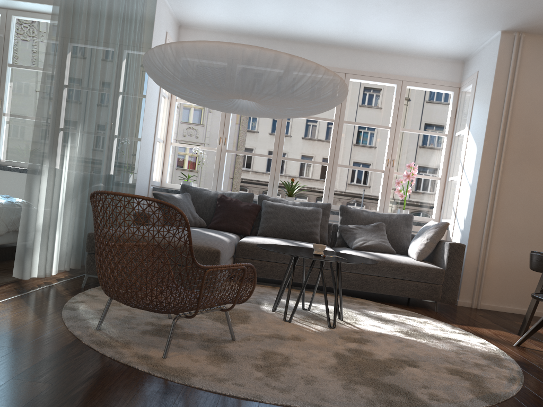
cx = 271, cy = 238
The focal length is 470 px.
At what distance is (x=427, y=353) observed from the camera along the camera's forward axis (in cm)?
277

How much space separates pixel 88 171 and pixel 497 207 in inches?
154

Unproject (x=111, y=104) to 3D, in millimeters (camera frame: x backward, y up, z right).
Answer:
(-3932, 1129, -1341)

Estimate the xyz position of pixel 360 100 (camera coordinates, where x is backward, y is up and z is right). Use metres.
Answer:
(-57.76, 17.05, 11.01)

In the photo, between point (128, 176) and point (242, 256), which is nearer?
point (242, 256)

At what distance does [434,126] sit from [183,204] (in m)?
53.0

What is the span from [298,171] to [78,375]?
5943 cm

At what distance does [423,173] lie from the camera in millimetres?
53061

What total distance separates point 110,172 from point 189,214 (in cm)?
97

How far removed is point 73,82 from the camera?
3230mm

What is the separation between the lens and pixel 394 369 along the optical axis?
7.80 ft

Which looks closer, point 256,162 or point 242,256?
point 242,256

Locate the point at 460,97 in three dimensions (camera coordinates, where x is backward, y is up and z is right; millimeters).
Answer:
(-5593, 1682, 2248)

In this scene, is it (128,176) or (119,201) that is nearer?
(119,201)

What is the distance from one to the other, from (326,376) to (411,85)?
14.8ft

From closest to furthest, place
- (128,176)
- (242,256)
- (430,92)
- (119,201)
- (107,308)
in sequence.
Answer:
(119,201), (107,308), (242,256), (128,176), (430,92)

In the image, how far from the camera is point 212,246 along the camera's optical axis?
3.38 m

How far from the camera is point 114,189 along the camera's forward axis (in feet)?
14.0

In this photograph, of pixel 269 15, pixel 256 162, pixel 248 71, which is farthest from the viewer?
pixel 256 162

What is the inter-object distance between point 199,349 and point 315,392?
65 centimetres

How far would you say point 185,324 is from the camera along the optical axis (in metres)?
2.70

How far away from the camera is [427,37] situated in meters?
5.07

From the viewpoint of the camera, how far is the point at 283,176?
60940mm
